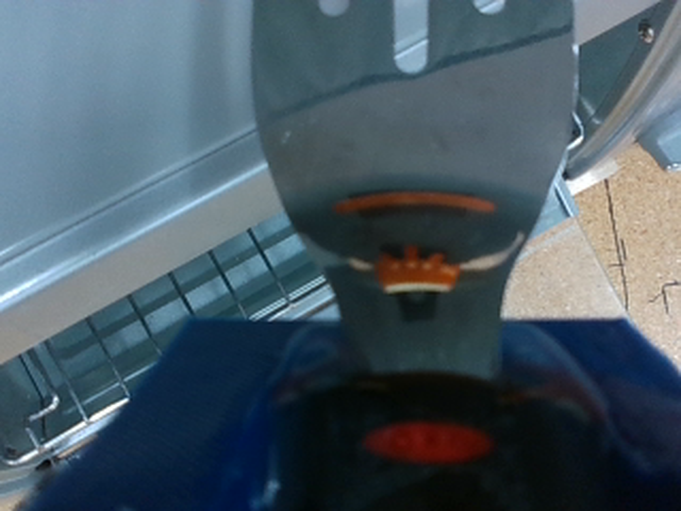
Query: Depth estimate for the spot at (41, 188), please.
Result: Somewhere near 0.151 metres.
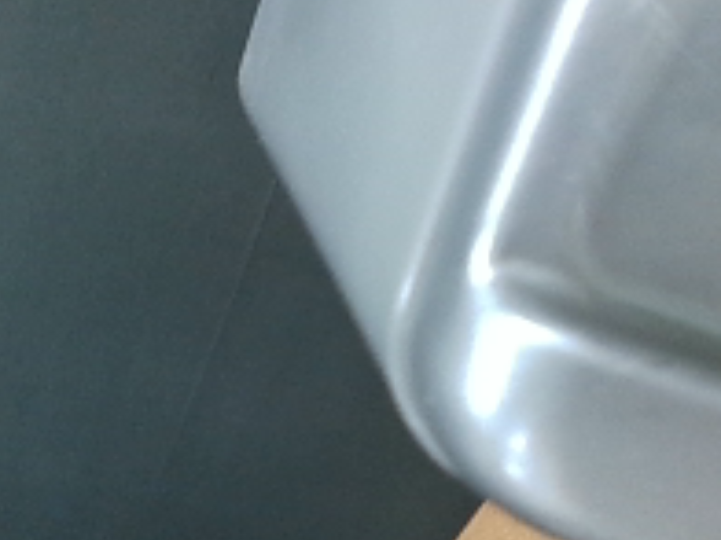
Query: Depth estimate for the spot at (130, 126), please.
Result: Somewhere near 0.504 metres.
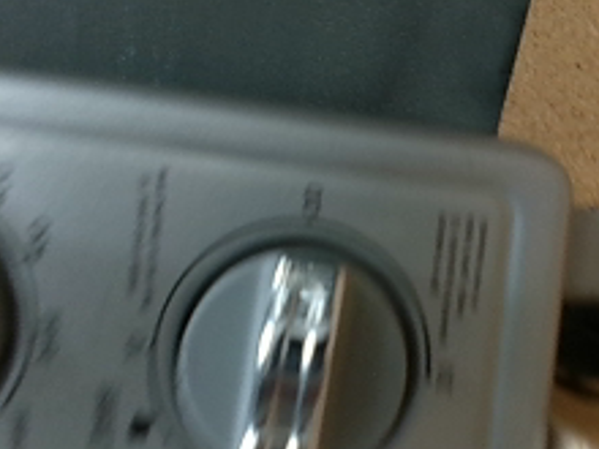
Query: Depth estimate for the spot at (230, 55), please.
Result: Somewhere near 0.395 metres.
